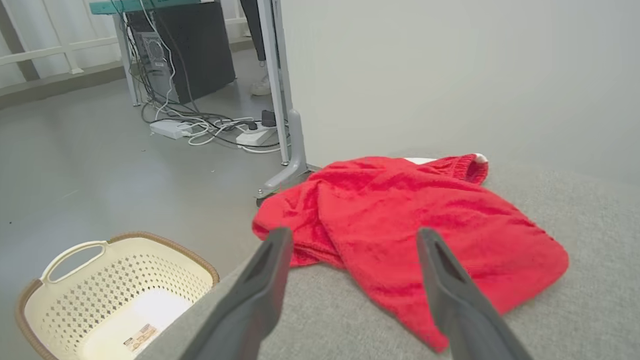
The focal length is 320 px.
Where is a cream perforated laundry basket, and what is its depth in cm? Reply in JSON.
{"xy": [115, 303], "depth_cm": 66.2}
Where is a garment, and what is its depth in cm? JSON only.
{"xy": [383, 225], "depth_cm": 25.7}
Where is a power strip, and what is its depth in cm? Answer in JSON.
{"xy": [172, 128], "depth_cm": 157.2}
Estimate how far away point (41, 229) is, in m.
1.031
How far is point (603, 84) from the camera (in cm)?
53.5
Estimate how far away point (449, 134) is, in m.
0.732
